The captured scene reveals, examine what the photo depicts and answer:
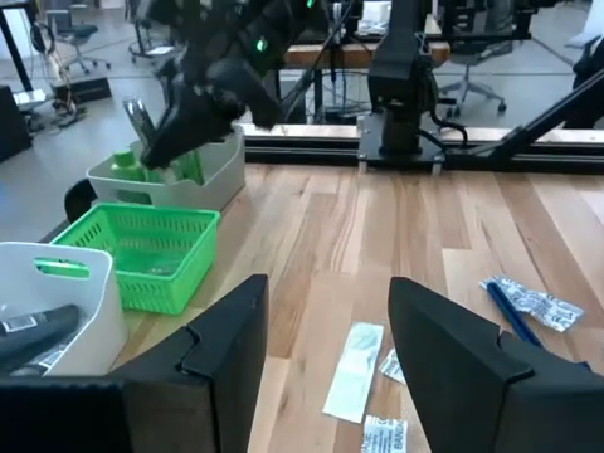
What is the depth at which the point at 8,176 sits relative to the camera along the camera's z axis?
286.7 centimetres

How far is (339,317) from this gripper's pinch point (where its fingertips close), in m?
0.272

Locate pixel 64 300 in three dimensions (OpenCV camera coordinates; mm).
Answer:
(-218, 68, 367)

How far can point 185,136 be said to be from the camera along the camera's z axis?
329 mm

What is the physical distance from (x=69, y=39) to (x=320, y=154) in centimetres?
496.2

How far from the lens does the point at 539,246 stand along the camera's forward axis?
1.462 ft

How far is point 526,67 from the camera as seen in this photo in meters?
3.922

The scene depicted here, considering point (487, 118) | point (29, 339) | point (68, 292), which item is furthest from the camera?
point (487, 118)

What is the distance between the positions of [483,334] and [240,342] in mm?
43

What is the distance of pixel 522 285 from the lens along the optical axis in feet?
1.302

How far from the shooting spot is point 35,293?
0.368 metres

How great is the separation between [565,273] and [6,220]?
278.3 cm

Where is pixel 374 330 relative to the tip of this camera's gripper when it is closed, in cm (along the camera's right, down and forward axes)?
(5.5, 7.0, 24.4)

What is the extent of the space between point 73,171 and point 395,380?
10.369 feet

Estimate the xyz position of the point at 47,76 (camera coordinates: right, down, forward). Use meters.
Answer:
(-2.503, -1.477, 3.922)

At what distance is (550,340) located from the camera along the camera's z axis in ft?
1.109

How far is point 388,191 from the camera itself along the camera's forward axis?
0.569 metres

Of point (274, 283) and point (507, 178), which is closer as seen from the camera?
point (274, 283)

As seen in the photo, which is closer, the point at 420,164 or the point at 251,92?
the point at 251,92

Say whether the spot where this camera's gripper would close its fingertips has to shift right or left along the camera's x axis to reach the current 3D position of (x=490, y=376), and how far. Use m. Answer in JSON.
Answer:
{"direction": "right", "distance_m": 0.021}

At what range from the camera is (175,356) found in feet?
0.210

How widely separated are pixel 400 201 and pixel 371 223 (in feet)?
0.222

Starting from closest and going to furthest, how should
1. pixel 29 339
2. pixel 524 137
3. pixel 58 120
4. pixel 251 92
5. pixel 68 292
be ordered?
pixel 251 92
pixel 29 339
pixel 68 292
pixel 524 137
pixel 58 120

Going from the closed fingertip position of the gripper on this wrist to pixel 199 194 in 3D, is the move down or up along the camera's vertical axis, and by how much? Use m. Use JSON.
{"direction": "up", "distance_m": 0.057}

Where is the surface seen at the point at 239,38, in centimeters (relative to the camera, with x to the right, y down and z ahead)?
(-5.0, -15.0, 32.5)

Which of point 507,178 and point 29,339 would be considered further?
point 507,178
